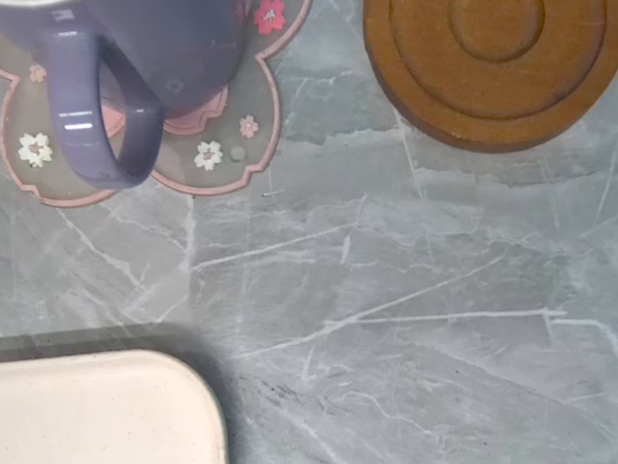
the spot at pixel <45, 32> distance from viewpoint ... 166 millimeters
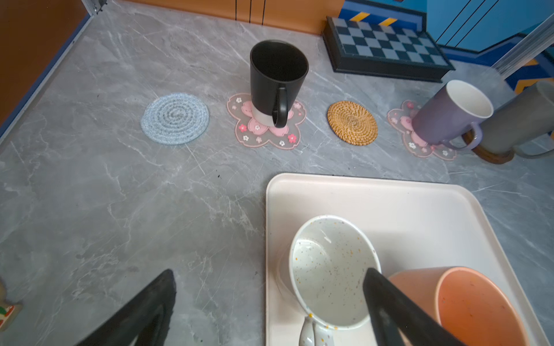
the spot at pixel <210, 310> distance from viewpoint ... 227 millimeters
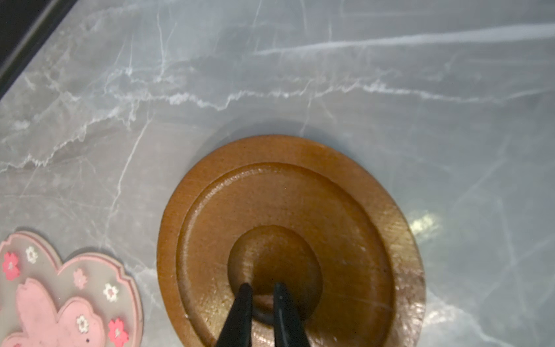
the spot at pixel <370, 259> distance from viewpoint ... 87 millimeters
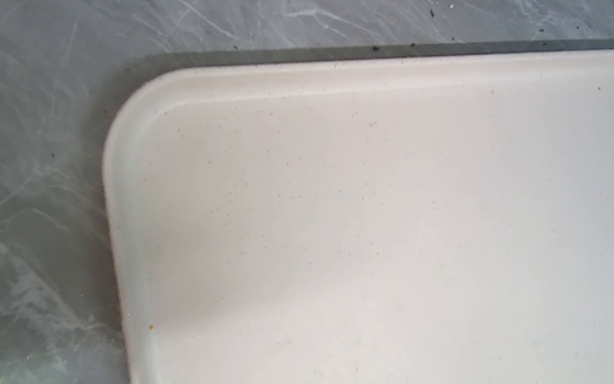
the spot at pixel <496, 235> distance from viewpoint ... 215 millimeters
